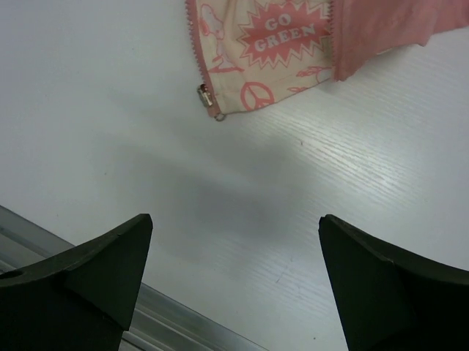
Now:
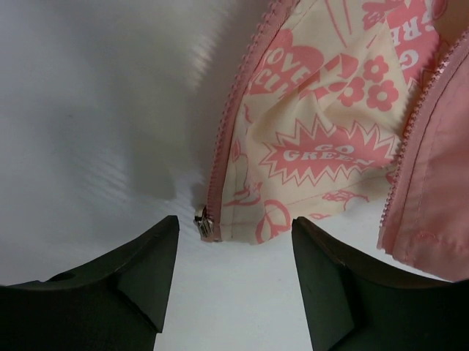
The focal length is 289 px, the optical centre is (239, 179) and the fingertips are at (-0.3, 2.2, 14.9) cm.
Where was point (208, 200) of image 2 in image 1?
[203, 79]
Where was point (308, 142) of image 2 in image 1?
[258, 23]
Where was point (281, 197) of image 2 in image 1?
[262, 80]
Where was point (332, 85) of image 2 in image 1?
out of view
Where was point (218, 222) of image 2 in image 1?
[213, 93]
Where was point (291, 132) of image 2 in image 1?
[247, 21]
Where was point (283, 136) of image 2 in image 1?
[242, 25]
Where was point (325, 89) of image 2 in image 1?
out of view
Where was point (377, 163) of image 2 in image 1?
[318, 25]
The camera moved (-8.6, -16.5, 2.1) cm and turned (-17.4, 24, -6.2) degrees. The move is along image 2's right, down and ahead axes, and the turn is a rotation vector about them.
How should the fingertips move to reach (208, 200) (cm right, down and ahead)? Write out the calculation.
Same point in image 1: (203, 79)
Lens distortion: small
Without the rotation = (203, 79) rotated by (17.4, -24, 6.2) degrees = (64, -78)
Parallax in y = -78 - 200 = -278 px
Pixels from centre = -78 - 179 = -257 px
Depth = (focal length × move down - pixels from centre × move ahead) / parallax = (289 × (-16.5) - (-257) × 2.1) / (-278) = (-4768.5 - (-539.7)) / (-278) = -4228.8 / (-278) = 15.2 cm
Right of the camera = (x - centre x) × depth / focal length = (208 - 239) × 15.2 / 289 = -1.6 cm
Down from the camera = (y - centre y) × depth / focal length = (200 - 179) × 15.2 / 289 = 1.1 cm
From the fingertips = (right, down, depth) - fingertips = (-1.6, 1.1, 15.2) - (-0.3, 2.2, 14.9) = (-1.3, -1.1, 0.3) cm
Would the fingertips close on that exact spot? maybe
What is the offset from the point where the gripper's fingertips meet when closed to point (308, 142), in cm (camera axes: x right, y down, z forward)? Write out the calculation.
Same point in image 1: (258, 23)
Lens distortion: small
Without the rotation = (258, 23) rotated by (17.4, -24, 6.2) degrees = (149, -137)
Parallax in y = -137 - 142 = -279 px
Pixels from centre = -137 - 179 = -316 px
Depth = (focal length × move down - pixels from centre × move ahead) / parallax = (289 × (-16.5) - (-316) × 2.1) / (-279) = (-4768.5 - (-663.6)) / (-279) = -4104.9 / (-279) = 14.7 cm
Right of the camera = (x - centre x) × depth / focal length = (308 - 239) × 14.7 / 289 = 3.5 cm
Down from the camera = (y - centre y) × depth / focal length = (142 - 179) × 14.7 / 289 = -1.9 cm
From the fingertips = (right, down, depth) - fingertips = (3.5, -1.9, 14.7) - (-0.3, 2.2, 14.9) = (3.8, -4.1, -0.2) cm
Would the fingertips close on that exact spot? no
